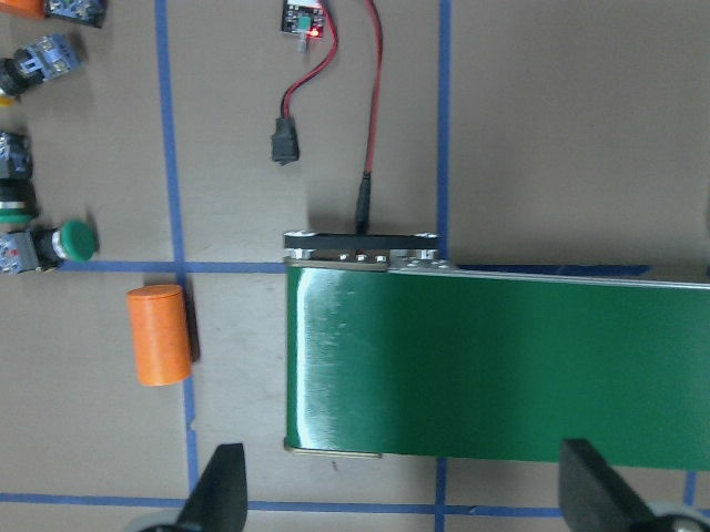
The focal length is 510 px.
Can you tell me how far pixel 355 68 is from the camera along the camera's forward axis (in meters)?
0.411

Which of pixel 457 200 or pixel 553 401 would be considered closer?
pixel 553 401

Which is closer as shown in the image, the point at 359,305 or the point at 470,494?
the point at 359,305

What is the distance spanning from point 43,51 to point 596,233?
46.3cm

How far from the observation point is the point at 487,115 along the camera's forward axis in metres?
0.415

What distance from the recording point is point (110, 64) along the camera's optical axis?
41.8 centimetres

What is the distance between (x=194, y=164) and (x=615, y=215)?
13.89 inches

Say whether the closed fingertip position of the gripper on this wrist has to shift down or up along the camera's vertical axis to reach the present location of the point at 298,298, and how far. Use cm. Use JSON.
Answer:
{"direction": "up", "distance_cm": 3.5}

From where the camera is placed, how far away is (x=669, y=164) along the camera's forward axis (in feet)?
1.370

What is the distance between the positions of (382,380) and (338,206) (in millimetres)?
149

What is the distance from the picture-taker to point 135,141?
429mm

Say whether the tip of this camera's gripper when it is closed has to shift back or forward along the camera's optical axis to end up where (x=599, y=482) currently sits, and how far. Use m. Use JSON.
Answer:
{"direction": "back", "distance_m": 0.041}

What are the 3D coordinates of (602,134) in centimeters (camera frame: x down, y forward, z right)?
(-10.8, 41.5, 19.8)

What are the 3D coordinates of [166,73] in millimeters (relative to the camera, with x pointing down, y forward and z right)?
(-158, 417, -155)

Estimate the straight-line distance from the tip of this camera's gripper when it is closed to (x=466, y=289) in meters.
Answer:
0.219

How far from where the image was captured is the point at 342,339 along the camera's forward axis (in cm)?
37.7

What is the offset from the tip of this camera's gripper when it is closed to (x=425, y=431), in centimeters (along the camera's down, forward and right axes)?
(6.5, 22.5, 3.8)

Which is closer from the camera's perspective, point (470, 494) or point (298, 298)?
point (298, 298)

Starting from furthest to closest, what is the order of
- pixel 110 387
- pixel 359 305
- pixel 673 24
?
pixel 110 387 > pixel 673 24 > pixel 359 305

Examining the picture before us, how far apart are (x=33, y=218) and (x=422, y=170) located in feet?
1.101

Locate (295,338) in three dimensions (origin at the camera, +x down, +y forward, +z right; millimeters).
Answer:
(52, 379, -46)

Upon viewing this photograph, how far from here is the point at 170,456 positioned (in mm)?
486

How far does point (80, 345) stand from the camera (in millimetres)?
468

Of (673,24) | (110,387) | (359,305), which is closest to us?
(359,305)

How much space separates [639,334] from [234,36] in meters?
0.382

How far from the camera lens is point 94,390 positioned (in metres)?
0.476

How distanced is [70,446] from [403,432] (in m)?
0.326
